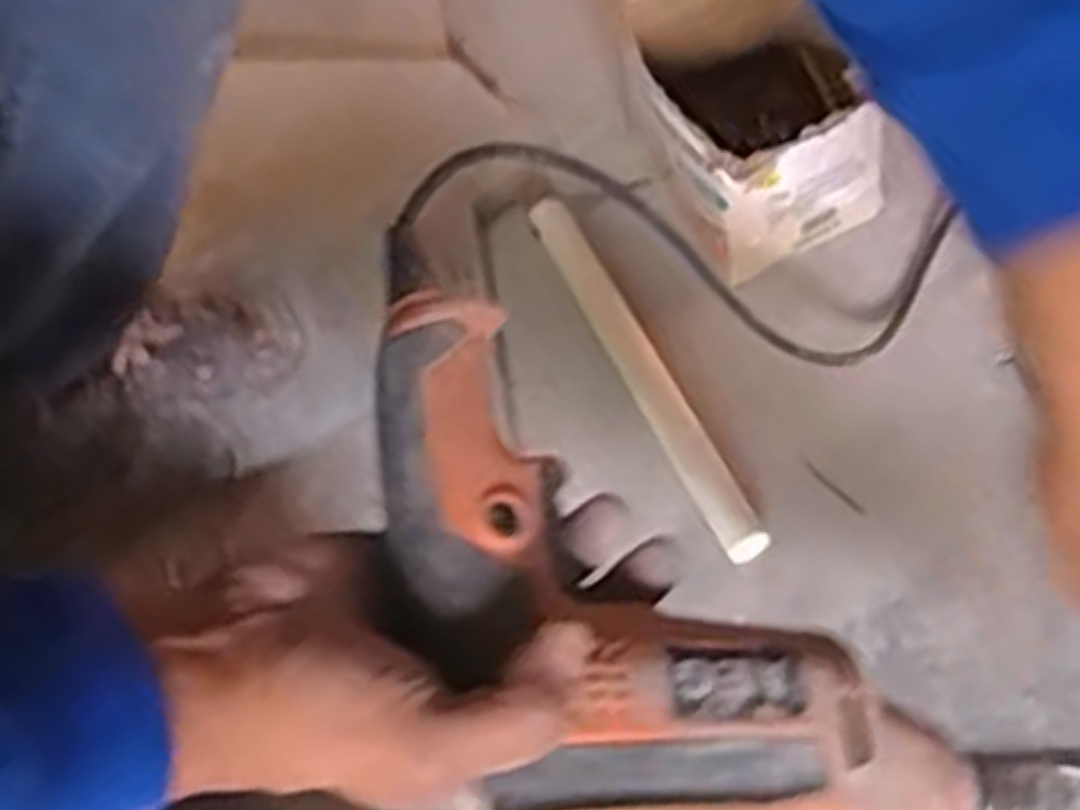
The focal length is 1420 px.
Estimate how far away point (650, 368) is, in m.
0.69
